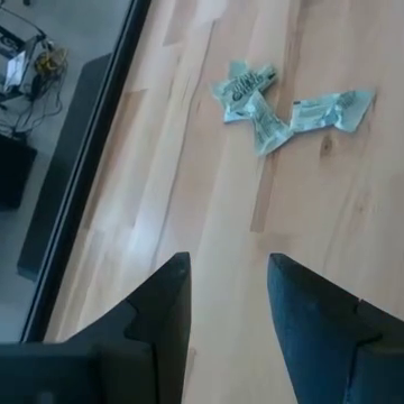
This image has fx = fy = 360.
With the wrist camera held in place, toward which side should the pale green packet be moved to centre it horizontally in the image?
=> left
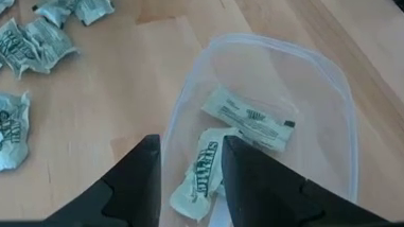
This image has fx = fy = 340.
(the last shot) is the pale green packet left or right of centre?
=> right
